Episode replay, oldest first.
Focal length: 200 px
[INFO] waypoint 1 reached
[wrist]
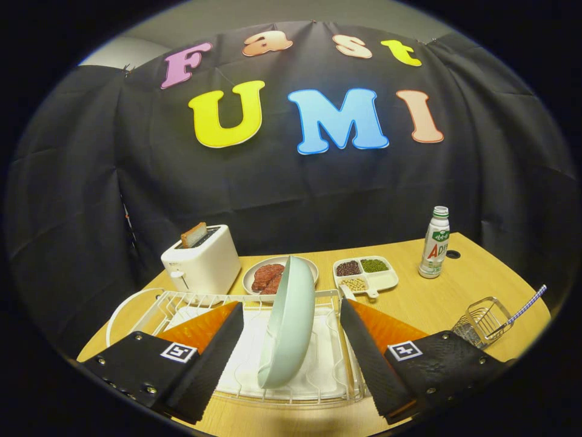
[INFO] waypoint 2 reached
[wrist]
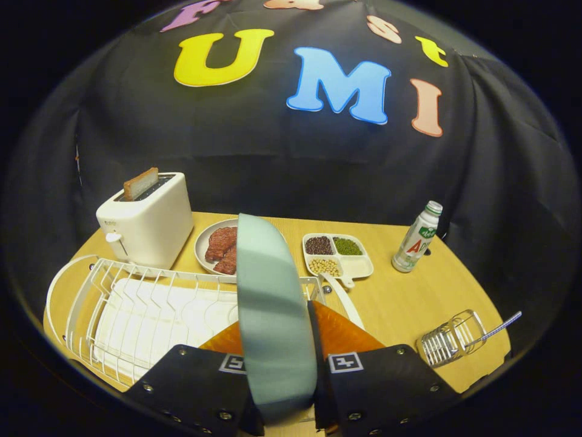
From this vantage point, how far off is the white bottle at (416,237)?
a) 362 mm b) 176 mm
a
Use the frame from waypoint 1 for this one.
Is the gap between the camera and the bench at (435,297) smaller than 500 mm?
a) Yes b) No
a
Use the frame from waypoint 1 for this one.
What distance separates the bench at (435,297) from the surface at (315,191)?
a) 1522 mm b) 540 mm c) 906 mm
b
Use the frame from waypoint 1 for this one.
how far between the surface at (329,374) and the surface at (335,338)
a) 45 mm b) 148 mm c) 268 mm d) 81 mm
d
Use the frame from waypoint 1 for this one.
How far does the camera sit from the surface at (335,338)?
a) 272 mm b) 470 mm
a
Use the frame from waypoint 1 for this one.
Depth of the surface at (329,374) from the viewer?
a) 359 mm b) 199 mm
b
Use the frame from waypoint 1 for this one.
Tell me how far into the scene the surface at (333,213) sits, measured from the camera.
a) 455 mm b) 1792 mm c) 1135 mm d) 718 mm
d
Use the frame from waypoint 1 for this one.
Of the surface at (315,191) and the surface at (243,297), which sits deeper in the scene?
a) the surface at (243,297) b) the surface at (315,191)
b
